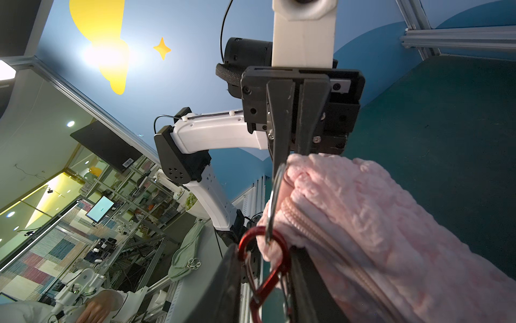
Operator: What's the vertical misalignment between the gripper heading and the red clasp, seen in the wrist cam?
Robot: Down: 9 mm.
